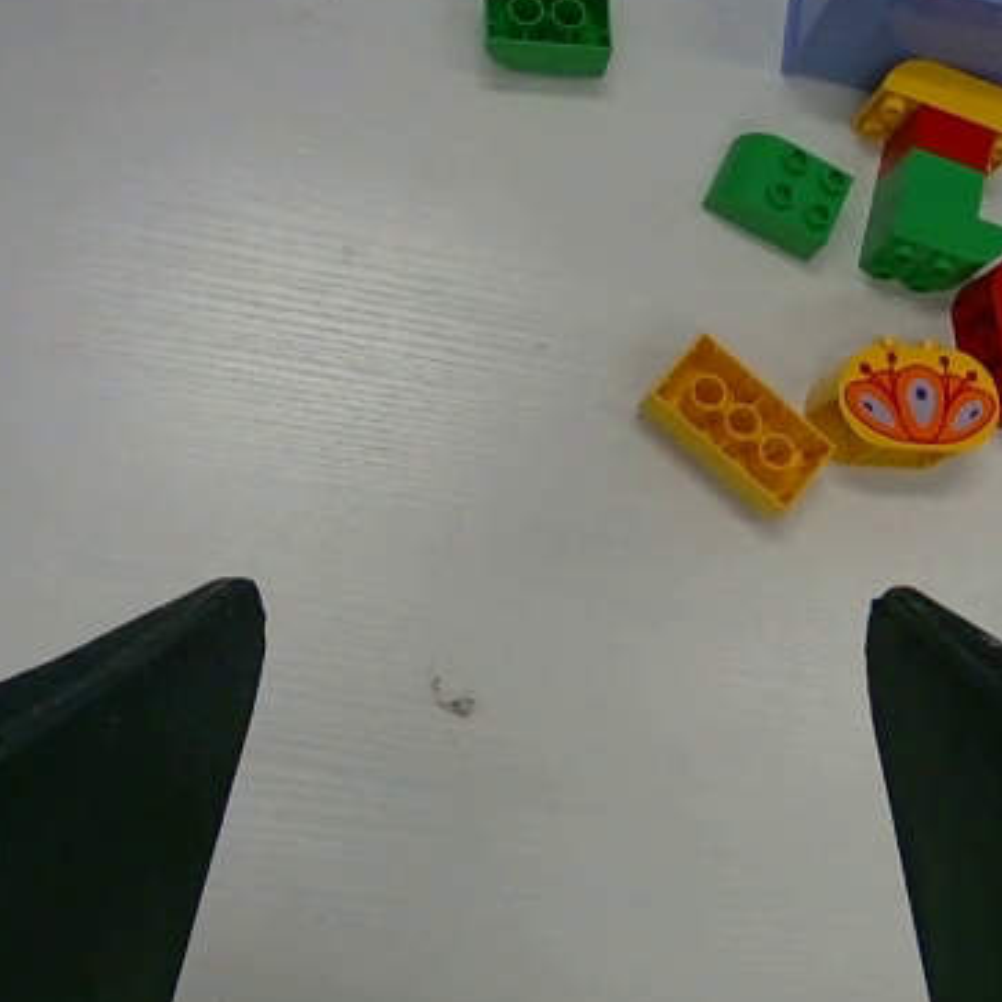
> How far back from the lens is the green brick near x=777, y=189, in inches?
It's roughly 15.6in from the lens.
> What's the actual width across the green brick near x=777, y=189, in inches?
1.9in, roughly.
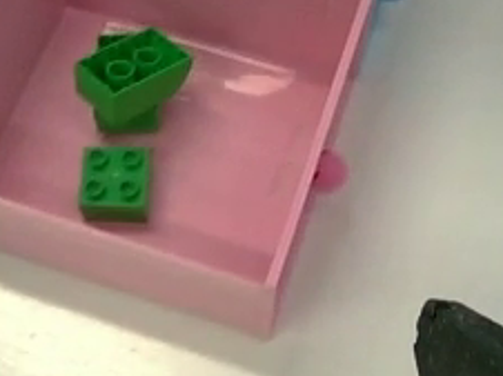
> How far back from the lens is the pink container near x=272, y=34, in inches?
It's roughly 17.2in from the lens.
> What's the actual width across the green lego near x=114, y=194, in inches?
1.3in, roughly.
